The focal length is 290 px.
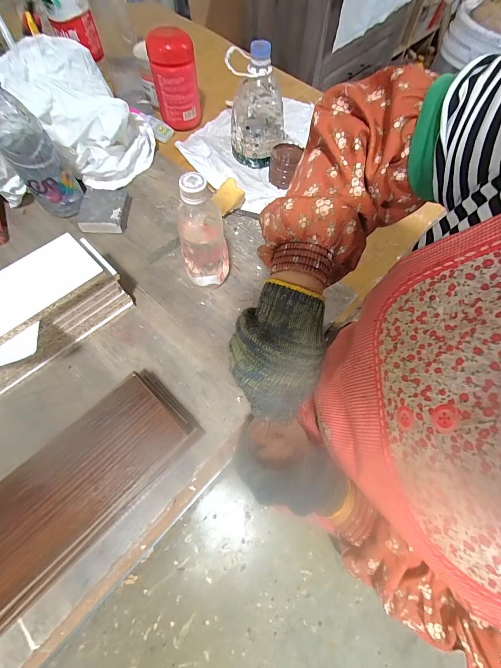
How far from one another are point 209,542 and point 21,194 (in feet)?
3.554

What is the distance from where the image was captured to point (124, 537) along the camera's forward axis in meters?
0.314

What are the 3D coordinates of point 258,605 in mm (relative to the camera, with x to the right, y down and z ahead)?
(25, 856, 924)

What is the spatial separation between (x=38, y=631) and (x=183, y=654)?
87.8cm

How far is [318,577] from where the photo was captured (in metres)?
0.959

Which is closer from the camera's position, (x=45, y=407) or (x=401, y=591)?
(x=401, y=591)

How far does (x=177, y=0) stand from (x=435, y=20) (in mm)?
1179

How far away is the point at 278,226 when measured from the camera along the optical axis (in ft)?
0.790

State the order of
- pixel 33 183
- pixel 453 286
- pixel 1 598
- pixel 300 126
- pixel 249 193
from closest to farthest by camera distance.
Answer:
pixel 453 286 → pixel 1 598 → pixel 33 183 → pixel 249 193 → pixel 300 126

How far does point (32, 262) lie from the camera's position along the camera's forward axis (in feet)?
1.193

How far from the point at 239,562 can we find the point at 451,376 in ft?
3.576

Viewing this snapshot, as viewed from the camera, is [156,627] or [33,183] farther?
[156,627]

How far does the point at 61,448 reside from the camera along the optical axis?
29.4cm

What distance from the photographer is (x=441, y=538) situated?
18.6 cm

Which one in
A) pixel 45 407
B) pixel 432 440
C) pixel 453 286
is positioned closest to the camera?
pixel 432 440

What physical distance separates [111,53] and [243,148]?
1.338 ft

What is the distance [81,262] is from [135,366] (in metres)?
0.145

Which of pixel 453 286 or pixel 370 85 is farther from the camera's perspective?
pixel 370 85

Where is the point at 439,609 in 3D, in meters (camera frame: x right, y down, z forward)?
(0.166, 0.241, 0.257)

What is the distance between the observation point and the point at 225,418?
372mm

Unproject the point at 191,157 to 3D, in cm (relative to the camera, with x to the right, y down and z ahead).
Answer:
(-11.4, -34.5, 57.2)

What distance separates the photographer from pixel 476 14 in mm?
908

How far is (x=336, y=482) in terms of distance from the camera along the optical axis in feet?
0.966
